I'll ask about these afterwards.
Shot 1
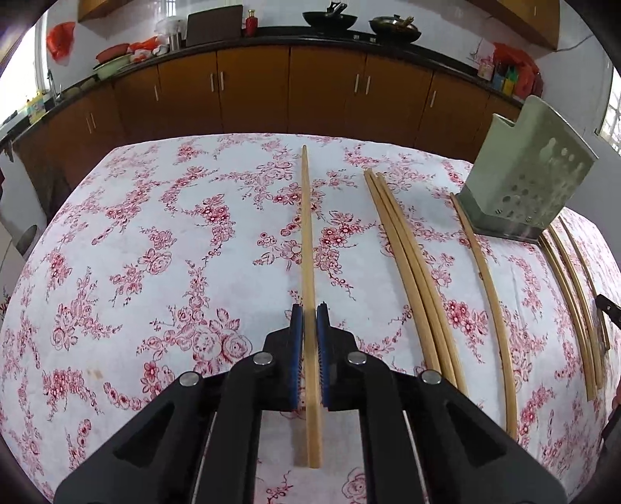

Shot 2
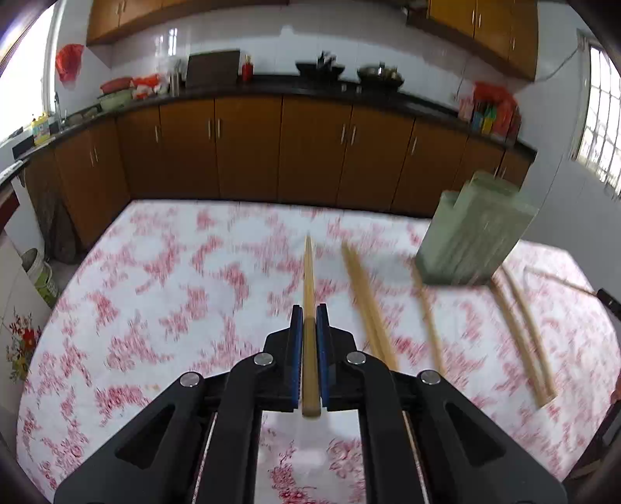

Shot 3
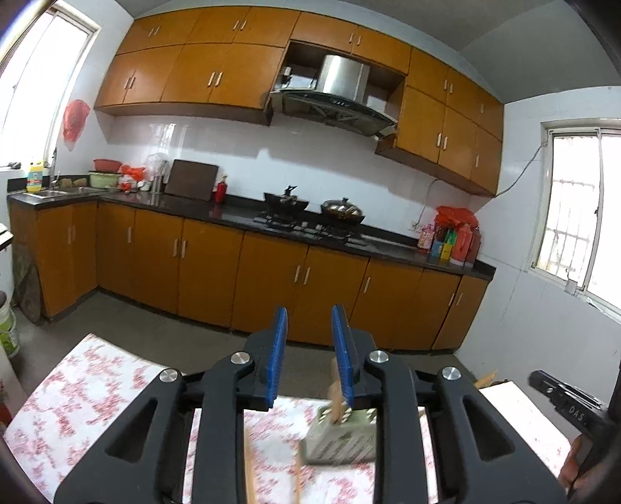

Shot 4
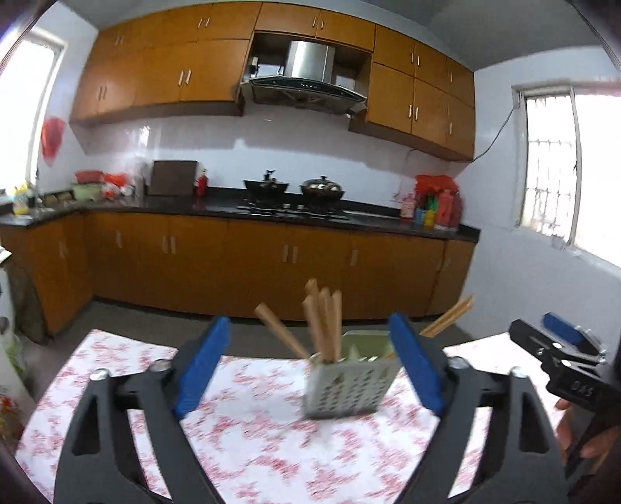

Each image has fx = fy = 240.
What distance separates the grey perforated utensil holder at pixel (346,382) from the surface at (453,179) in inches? 94.4
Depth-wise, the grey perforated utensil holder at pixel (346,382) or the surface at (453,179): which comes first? grey perforated utensil holder at pixel (346,382)
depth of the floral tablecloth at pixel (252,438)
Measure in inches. 10.5
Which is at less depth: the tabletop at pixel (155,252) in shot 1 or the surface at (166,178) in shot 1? tabletop at pixel (155,252) in shot 1
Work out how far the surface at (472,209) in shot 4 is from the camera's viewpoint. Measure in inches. 69.9
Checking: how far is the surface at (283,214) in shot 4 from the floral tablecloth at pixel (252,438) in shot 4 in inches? 50.5
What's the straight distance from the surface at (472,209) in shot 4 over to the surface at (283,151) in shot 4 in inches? 68.4
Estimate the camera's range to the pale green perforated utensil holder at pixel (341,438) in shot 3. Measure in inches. 9.3
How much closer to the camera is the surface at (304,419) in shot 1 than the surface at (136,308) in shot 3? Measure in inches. 50.9
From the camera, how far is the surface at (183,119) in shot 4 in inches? 62.5
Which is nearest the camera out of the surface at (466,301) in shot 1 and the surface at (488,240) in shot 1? surface at (466,301) in shot 1
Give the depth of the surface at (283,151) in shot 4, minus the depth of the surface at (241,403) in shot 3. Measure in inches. 69.0
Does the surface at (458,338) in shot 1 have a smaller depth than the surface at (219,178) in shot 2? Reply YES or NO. YES
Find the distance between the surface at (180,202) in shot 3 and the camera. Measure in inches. 59.1
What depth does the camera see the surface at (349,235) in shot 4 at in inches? 59.4
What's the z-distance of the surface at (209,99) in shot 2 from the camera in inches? 41.4
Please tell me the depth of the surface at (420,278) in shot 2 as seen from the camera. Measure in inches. 11.5
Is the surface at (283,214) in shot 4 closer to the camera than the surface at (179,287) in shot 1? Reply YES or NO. NO
